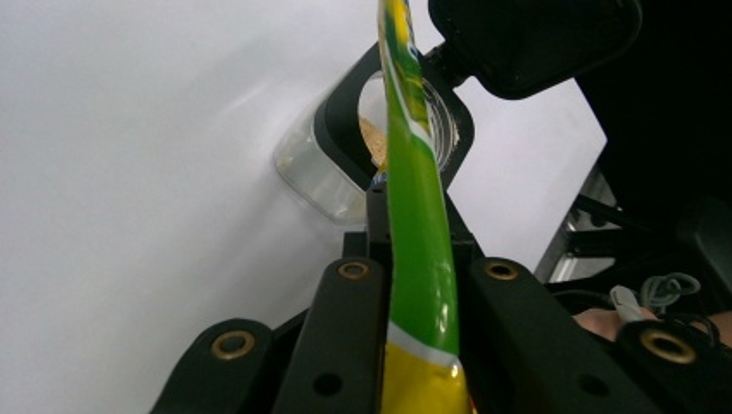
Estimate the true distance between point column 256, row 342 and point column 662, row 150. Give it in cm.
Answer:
144.6 cm
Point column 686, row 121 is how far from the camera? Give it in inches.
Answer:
41.4 in
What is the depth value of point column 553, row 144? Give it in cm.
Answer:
37.5 cm
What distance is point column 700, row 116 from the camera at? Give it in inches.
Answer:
40.0 in
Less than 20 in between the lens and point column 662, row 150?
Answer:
no
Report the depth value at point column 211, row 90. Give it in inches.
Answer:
8.5 in
